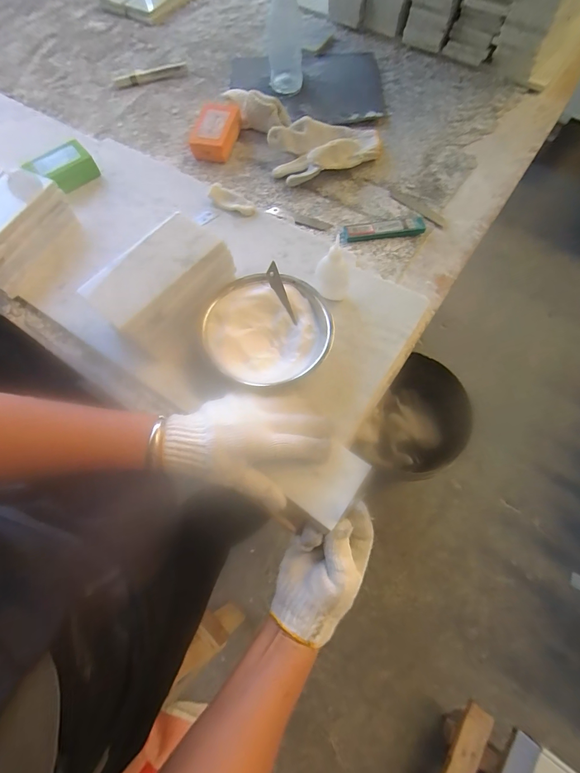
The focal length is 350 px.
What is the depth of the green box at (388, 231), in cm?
50.5
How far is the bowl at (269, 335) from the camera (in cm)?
41.6
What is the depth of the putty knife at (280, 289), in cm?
41.8
